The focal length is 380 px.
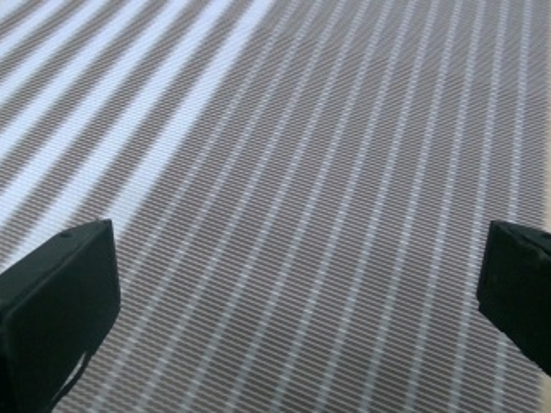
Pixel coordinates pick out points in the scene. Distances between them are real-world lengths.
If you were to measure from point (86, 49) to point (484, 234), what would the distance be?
0.213 metres

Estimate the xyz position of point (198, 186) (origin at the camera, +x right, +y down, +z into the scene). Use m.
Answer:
(-0.032, -0.008, 0.156)

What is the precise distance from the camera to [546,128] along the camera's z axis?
17.7cm

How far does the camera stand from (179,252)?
5.55 inches

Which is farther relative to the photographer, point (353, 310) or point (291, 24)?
point (291, 24)

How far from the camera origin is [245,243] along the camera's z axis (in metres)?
0.144

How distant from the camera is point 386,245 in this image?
145 millimetres

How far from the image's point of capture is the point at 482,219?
15.2cm

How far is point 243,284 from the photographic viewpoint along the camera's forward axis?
0.445 feet

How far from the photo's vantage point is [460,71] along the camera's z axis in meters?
0.196

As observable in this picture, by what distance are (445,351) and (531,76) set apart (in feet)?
0.504

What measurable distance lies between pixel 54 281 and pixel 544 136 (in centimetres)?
20.2

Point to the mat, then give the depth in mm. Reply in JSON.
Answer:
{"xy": [288, 172], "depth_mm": 161}

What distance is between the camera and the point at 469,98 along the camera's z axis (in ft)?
0.610

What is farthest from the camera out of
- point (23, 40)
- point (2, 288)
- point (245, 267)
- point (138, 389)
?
point (23, 40)

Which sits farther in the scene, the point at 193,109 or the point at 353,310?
the point at 193,109

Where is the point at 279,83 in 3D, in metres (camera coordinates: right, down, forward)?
(0.002, -0.062, 0.188)

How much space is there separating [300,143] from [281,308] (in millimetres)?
75
